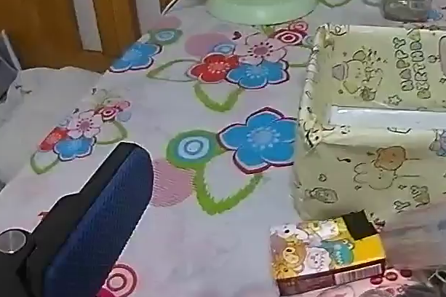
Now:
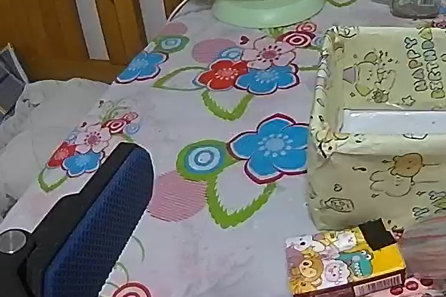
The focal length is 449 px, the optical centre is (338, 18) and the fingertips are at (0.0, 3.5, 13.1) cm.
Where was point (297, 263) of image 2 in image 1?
[281, 250]
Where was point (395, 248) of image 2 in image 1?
[376, 239]
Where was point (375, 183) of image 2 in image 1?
[358, 174]
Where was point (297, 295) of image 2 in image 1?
[279, 280]
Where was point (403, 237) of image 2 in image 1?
[384, 229]
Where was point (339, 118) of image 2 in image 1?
[326, 113]
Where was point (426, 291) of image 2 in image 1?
[405, 282]
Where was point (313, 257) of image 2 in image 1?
[296, 244]
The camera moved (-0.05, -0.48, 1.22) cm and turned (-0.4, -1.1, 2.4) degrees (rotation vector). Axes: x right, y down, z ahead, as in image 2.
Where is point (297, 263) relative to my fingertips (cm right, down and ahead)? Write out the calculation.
In image 1: (281, 250)
Lens distortion: too large to triangulate
Estimated depth ≈ 25.5 cm
Right of the camera ≈ -2.6 cm
Down from the camera ≈ 15.6 cm
Offset = (right, down, depth) - fingertips = (-2.6, 15.6, 25.5) - (0.0, 3.5, 13.1) = (-2.6, 12.1, 12.4) cm
Between the fingers? no
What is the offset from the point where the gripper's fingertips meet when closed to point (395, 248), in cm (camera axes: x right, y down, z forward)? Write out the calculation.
In image 1: (376, 239)
Lens distortion: too large to triangulate
Estimated depth ≈ 25.9 cm
Right of the camera ≈ 3.6 cm
Down from the camera ≈ 14.7 cm
Offset = (right, down, depth) - fingertips = (3.6, 14.7, 25.9) - (0.0, 3.5, 13.1) = (3.6, 11.2, 12.8) cm
Between the fingers? no
